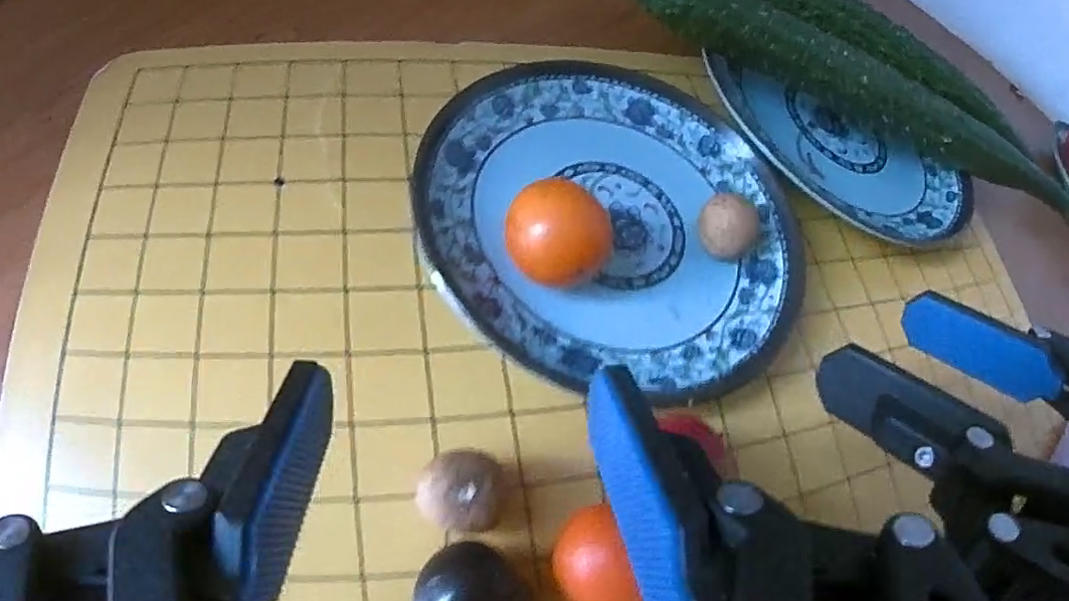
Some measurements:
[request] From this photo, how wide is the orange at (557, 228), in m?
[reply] About 0.034 m across.
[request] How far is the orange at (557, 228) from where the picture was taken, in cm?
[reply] Depth: 18.2 cm.
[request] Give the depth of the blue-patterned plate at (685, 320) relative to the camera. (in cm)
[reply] Roughly 19.9 cm.
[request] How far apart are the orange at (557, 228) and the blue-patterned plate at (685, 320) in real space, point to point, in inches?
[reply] 2.4 in or so.
